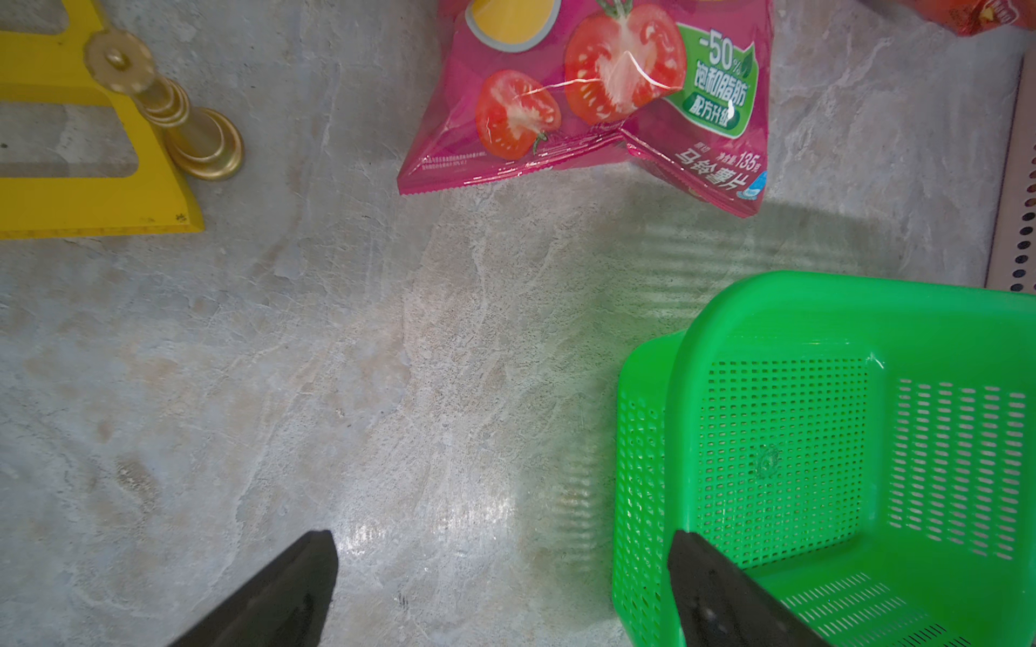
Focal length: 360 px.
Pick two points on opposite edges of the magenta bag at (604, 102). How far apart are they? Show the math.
Physical span ≈ 16.3 cm
Endpoints: (433, 95), (767, 109)
Apparent span = √((767 − 433)² + (109 − 95)²) = 334 px
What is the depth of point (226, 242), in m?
0.182
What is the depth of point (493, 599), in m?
0.235
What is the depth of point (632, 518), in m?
0.223
